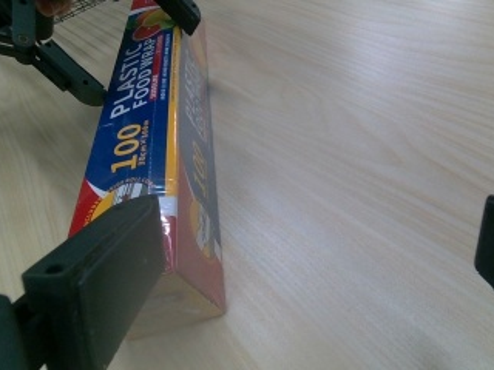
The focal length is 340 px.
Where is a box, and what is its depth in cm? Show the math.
Position in the image: (147, 116)
Edge pixels: (85, 172), (213, 162)
Apparent size = √((213 - 85)² + (172 - 162)²) = 128 px
Physical size ≈ 7.4 cm
Distance = focal length · physical size / apparent size = 340 · 7.4 / 128 = 19.7 cm
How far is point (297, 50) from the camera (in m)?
0.30
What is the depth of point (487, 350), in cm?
13.6
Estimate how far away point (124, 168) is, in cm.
16.2
